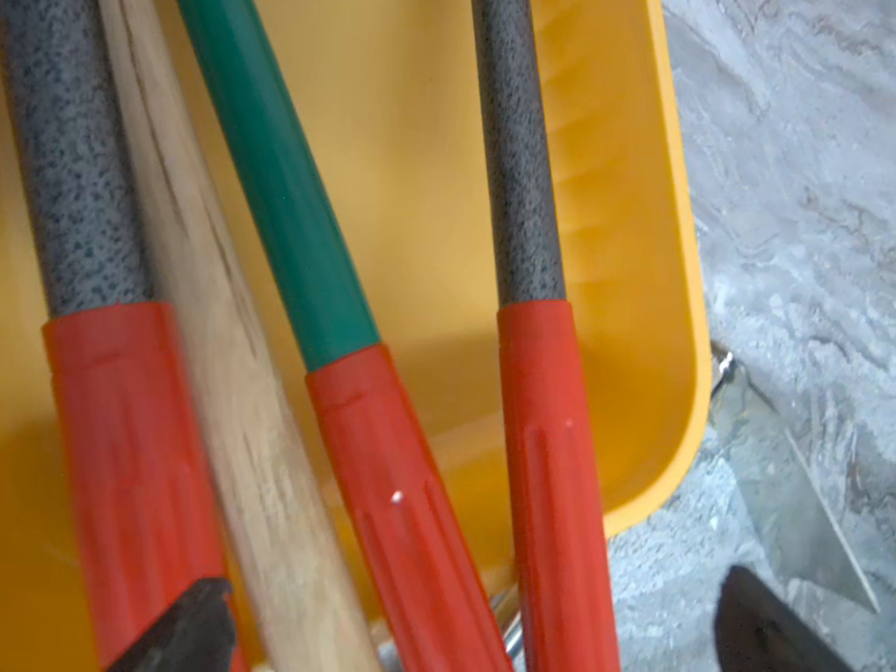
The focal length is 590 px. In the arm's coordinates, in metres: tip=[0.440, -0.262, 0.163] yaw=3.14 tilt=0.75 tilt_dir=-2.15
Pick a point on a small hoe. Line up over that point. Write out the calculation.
Small hoe: at (214, 305)
Going straight down, the gripper lands at: (370, 512)
Offset right in the picture ≈ -0.036 m
Offset up in the picture ≈ 0.047 m
Picture right, in the arm's axes = (cos(yaw), sin(yaw)) = (cos(3.14), sin(3.14)) = (-1.000, 0.002)
Picture up, in the arm's axes = (-sin(yaw), cos(yaw)) = (-0.002, -1.000)
Move = offset right × picture right + offset up × picture up = -0.036 × (-1.000, 0.002) + 0.047 × (-0.002, -1.000) = (0.036, -0.047) m
New position = tip + move = (0.440, -0.262) + (0.036, -0.047) = (0.476, -0.309) m
Distance to move = √(0.036² + (-0.047)²) = 0.059 m
Lined up before the move (within 0.02 m)? 0.059 ≥ 0.02, so no
